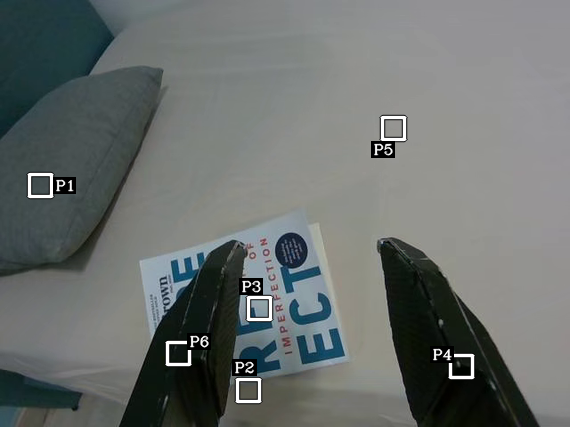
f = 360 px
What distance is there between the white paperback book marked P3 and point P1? 349 millimetres
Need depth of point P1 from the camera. 475 millimetres
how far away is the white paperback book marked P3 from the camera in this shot 352 millimetres
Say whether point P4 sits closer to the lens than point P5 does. Yes
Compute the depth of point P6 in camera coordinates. 67 millimetres
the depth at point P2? 344 millimetres
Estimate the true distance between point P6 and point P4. 53 millimetres
